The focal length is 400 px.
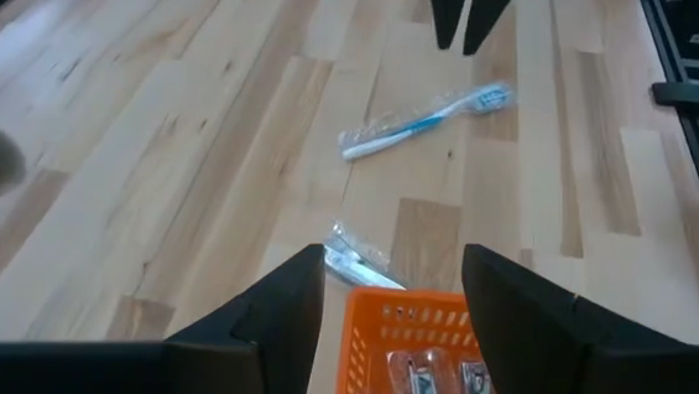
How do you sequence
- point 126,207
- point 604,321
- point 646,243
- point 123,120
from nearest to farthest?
1. point 604,321
2. point 646,243
3. point 126,207
4. point 123,120

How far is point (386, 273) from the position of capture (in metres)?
0.280

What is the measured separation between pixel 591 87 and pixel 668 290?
0.665 ft

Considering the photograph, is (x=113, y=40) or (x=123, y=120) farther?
(x=113, y=40)

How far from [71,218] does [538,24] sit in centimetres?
48.7

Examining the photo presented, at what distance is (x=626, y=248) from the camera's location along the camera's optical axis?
0.926 ft

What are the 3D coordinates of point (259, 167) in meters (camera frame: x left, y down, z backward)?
(0.074, -0.024, -0.335)

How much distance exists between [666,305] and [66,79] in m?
0.546

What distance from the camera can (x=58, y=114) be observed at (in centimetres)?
37.6

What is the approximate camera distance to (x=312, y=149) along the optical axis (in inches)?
13.49

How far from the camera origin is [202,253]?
0.966 ft

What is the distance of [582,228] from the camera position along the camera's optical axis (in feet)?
0.960

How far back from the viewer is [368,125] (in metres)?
0.356

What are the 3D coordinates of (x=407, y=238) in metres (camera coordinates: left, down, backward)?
(-0.043, 0.030, -0.295)

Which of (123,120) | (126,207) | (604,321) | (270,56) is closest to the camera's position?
(604,321)

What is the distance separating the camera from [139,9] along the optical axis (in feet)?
1.532

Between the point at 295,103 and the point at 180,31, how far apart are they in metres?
0.178

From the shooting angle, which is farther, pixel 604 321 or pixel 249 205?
pixel 249 205

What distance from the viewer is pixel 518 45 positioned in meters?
0.412

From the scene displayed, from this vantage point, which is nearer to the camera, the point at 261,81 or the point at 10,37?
the point at 261,81

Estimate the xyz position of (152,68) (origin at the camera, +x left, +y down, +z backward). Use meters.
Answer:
(0.198, -0.129, -0.407)

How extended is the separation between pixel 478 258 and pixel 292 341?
0.157 ft

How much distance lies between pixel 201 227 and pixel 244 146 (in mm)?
81
